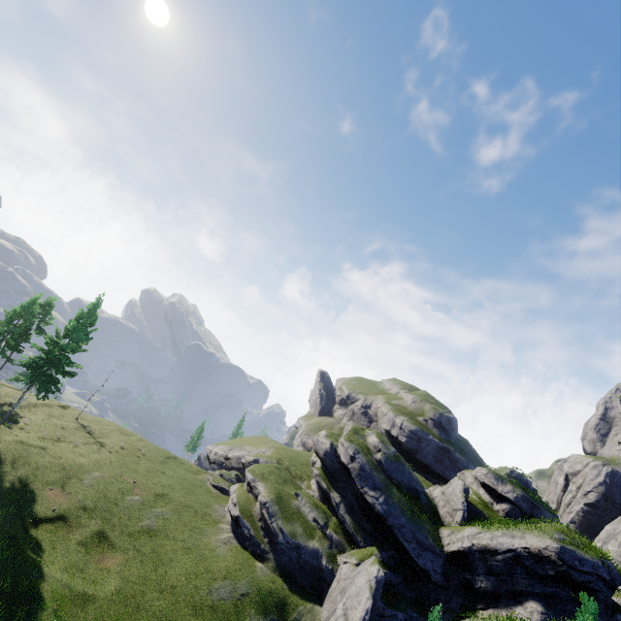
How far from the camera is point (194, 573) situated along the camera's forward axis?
2555cm

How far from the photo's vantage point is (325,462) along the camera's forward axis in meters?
37.9

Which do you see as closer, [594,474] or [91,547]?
[91,547]

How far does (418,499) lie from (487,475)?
9.41 metres

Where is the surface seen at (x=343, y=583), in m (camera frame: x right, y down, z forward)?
(2.74, 23.04, 26.19)

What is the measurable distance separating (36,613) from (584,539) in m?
37.4

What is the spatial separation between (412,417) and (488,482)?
23620mm

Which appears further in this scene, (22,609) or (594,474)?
(594,474)

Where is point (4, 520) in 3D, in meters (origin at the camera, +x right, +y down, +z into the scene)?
(-20.78, 14.26, 21.08)

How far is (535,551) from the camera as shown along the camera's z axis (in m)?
23.7

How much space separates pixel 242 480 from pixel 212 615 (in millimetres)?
22336

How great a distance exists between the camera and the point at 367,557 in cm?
2884

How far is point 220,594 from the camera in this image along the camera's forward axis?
2464 centimetres

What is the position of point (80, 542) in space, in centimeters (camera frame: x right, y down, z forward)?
(-1767, 1782, 2381)

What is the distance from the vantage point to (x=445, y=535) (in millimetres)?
29547

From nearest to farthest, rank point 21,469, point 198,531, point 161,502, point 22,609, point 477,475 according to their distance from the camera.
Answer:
point 22,609 → point 21,469 → point 198,531 → point 161,502 → point 477,475

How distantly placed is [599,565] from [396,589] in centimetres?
1615

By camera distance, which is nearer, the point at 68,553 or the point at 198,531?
the point at 68,553

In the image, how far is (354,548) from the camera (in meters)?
30.4

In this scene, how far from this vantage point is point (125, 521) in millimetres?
27891

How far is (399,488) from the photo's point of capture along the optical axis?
32719mm

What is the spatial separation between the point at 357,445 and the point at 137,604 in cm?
2309

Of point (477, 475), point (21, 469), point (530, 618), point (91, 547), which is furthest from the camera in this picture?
point (477, 475)
